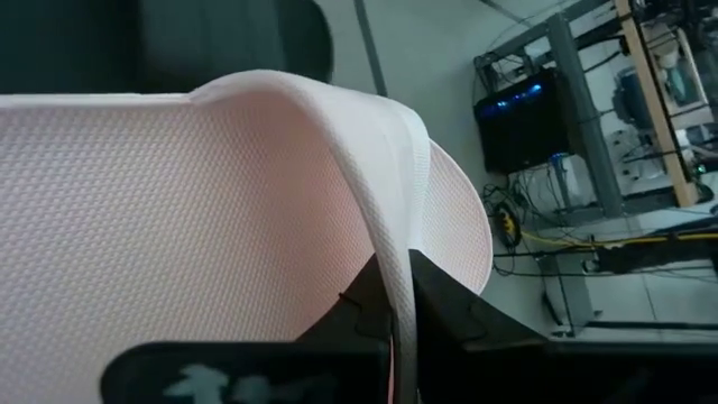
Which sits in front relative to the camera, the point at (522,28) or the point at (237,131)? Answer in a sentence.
The nearer to the camera, of the point at (522,28) and the point at (237,131), is the point at (237,131).

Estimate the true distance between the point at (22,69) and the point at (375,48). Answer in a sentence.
The estimated distance from the point at (375,48) to the point at (22,69) is 69.9 inches.

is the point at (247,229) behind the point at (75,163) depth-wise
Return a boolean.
True

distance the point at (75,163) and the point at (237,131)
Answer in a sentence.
In the real scene, the point at (75,163) and the point at (237,131) are separated by 1.6 inches, point to point.

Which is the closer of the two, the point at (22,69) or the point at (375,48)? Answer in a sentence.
In the comparison between the point at (22,69) and the point at (375,48), the closer to the camera is the point at (22,69).

